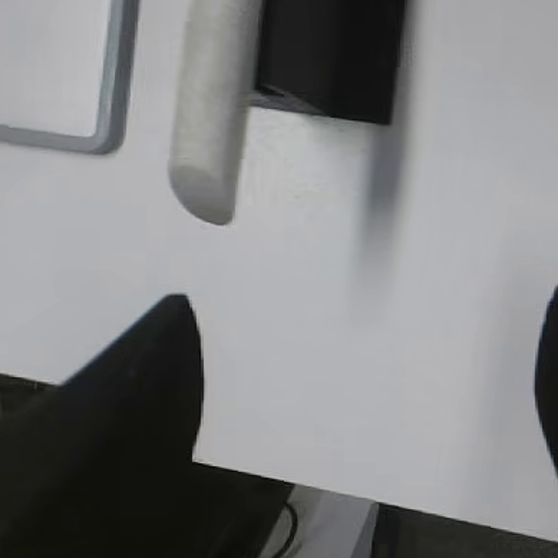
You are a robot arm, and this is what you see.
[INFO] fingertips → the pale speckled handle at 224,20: 0.127 metres
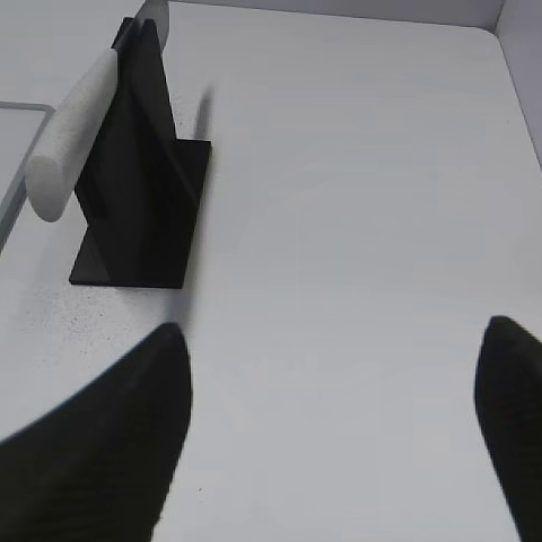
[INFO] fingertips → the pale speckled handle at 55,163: 0.214 metres
